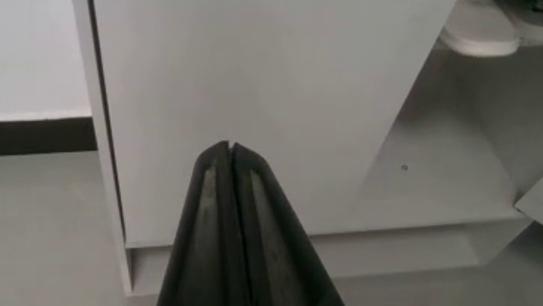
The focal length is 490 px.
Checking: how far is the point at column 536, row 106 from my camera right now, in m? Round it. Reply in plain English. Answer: The distance from the camera to the point at column 536, row 106 is 0.44 m.
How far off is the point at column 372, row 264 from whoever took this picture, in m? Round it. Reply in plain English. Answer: Looking through the camera, the point at column 372, row 264 is about 0.51 m away.
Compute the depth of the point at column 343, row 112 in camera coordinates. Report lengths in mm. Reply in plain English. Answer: Along the camera's viewing axis, the point at column 343, row 112 is 301 mm out.
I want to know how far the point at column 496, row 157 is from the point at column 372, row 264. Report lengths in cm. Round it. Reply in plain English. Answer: Straight-line distance, the point at column 496, row 157 to the point at column 372, row 264: 15 cm.
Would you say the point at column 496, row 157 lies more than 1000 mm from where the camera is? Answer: No.
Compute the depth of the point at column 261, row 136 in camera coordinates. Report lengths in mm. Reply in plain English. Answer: The camera is separated from the point at column 261, row 136 by 299 mm.
